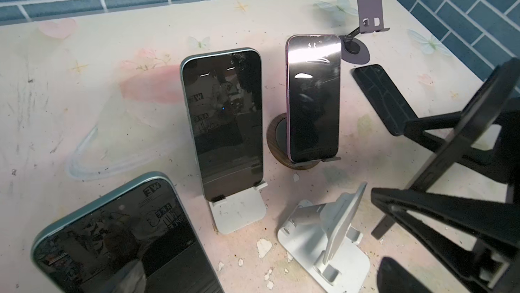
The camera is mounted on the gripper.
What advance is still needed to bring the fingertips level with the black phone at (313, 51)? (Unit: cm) Approximately 22.3cm
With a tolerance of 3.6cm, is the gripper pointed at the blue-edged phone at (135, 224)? No
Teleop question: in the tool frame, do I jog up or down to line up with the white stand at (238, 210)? Down
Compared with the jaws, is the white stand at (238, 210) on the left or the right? Left
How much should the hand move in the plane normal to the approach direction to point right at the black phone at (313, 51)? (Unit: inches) Right: 2.5in / up: 1.4in
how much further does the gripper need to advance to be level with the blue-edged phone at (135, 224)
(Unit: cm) Approximately 3.6cm
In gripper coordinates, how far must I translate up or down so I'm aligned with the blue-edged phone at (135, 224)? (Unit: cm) Down: 2.0cm
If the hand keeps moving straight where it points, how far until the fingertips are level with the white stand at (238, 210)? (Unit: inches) Approximately 6.2in
